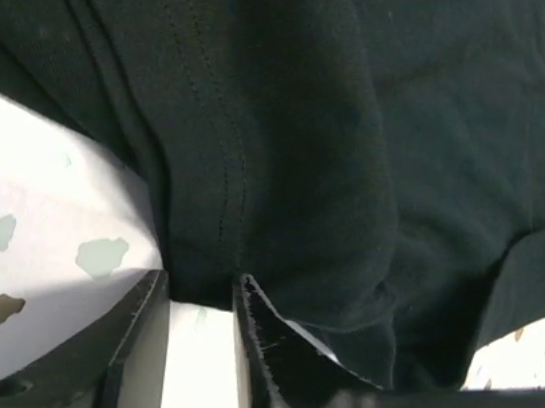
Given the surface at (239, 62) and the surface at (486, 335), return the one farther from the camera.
surface at (486, 335)

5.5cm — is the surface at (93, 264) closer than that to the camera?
no

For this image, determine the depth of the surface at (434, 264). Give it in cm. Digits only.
27.2

